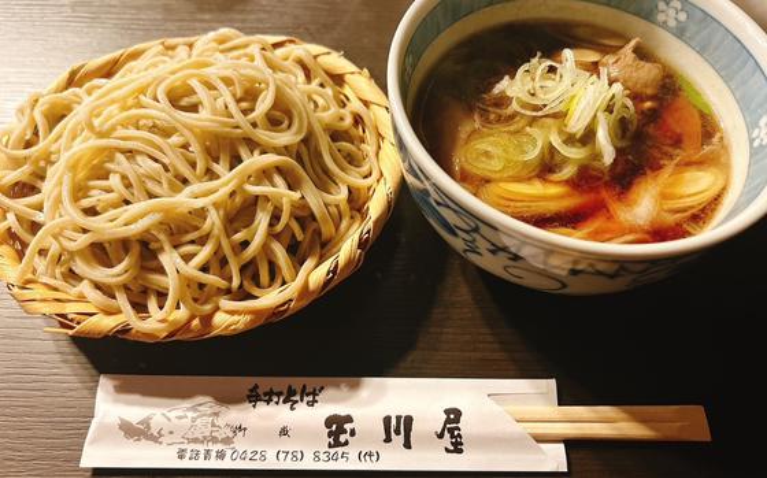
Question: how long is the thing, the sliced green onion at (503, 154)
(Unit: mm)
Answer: roughly 31 millimeters

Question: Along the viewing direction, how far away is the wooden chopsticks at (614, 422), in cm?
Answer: roughly 34.7 centimeters

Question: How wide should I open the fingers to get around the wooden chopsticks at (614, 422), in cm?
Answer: roughly 1.1 centimeters

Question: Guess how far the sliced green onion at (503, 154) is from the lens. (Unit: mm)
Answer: roughly 347 millimeters

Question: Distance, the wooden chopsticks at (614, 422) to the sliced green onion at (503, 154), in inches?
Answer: roughly 4.2 inches

